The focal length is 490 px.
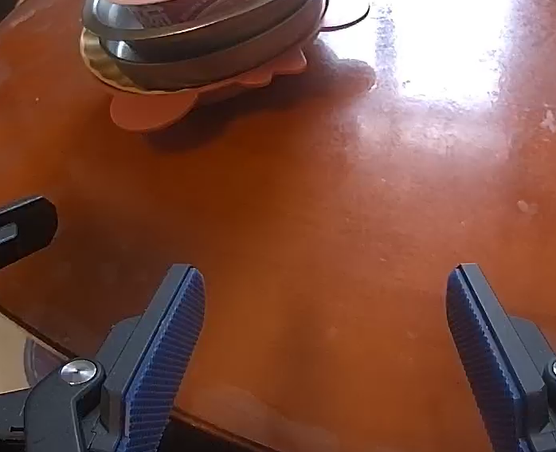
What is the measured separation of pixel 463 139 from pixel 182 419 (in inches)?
6.77

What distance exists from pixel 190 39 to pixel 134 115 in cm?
4.8

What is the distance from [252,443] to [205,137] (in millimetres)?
156

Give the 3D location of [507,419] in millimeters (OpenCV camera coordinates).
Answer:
(39, 36, 75)

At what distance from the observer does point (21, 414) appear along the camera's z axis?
7.7cm

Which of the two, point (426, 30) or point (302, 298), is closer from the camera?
point (302, 298)

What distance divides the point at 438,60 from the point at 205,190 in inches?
5.85

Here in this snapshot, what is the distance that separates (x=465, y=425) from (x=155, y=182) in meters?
0.175

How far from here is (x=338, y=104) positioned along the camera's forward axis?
0.248m

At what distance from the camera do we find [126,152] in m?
0.257

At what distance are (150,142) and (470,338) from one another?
0.672ft

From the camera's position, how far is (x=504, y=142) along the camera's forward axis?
0.210m

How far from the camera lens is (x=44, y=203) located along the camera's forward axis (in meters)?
0.160

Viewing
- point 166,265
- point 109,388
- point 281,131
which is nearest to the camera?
point 109,388

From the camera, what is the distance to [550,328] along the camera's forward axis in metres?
0.154

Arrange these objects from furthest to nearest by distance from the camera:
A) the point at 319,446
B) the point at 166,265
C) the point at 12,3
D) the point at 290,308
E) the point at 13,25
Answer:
the point at 12,3 > the point at 13,25 > the point at 166,265 > the point at 290,308 > the point at 319,446

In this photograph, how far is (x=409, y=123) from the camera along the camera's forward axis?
0.230m

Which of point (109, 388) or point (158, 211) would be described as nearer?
point (109, 388)

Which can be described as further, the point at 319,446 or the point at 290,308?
the point at 290,308

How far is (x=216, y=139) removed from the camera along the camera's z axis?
0.815 ft

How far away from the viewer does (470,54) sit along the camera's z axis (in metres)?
0.255

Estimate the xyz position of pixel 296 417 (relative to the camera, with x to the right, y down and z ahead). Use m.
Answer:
(0.005, 0.065, 0.157)

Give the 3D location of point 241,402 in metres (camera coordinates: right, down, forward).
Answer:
(-0.013, 0.062, 0.164)
